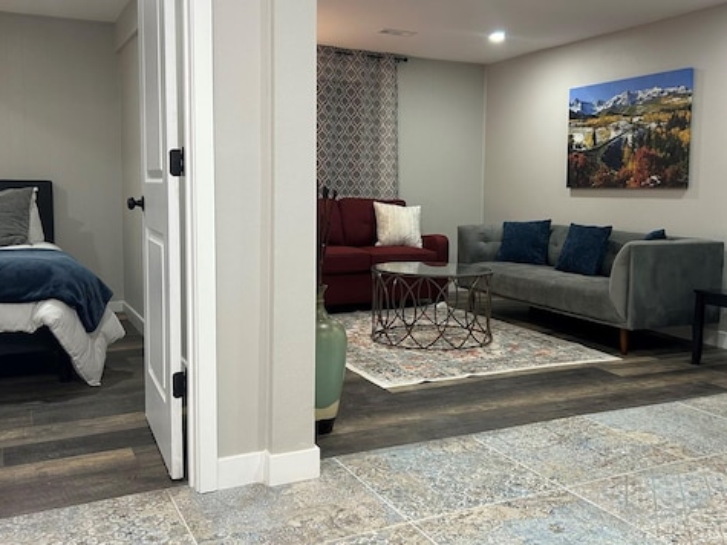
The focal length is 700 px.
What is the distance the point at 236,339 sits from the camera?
2.42m

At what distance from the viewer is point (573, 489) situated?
7.86ft

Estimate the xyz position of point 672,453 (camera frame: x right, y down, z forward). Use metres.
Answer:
(1.22, 0.71, 2.71)

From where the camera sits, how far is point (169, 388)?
98.8 inches

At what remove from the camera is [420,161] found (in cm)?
703

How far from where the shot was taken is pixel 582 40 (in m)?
5.79

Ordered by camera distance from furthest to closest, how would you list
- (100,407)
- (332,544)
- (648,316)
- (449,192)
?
(449,192) → (648,316) → (100,407) → (332,544)

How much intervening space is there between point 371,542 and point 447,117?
18.6 feet

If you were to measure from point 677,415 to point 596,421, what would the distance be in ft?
1.38

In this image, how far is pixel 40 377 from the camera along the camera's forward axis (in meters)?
3.86

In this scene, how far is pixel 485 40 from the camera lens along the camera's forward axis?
5.95m

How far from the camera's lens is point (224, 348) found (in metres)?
2.40

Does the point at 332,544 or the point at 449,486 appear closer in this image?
the point at 332,544

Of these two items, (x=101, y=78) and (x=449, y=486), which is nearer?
(x=449, y=486)

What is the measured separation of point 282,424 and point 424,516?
0.59 m

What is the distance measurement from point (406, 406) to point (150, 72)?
6.05 ft

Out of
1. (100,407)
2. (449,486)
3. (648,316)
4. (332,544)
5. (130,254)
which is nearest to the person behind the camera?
(332,544)

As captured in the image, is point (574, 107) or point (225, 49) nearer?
point (225, 49)

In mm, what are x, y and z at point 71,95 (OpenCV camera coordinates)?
(-2330, -1418, 5671)

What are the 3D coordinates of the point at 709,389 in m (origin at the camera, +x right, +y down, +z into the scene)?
(1.84, 0.62, 3.64)

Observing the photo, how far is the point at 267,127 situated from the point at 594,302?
298 cm

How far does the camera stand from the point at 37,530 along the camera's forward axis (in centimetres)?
214

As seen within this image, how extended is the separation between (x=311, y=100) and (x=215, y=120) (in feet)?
1.07
